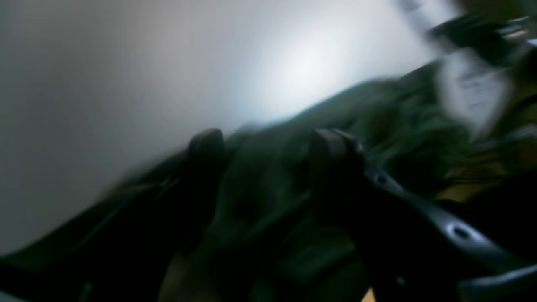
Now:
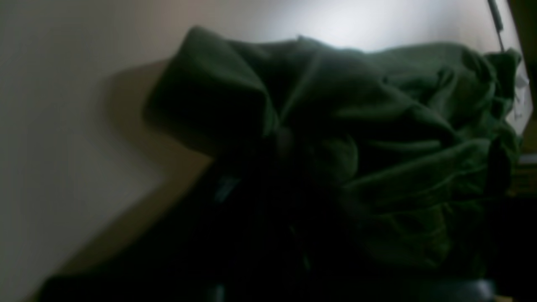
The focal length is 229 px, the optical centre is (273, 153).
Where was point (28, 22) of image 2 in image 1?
[115, 171]
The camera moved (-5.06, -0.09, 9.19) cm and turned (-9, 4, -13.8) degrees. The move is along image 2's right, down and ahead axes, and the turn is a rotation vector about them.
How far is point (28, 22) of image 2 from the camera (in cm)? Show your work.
In image 1: (115, 171)
Lens distortion: too large to triangulate
Depth by eye ≈ 7.1 cm
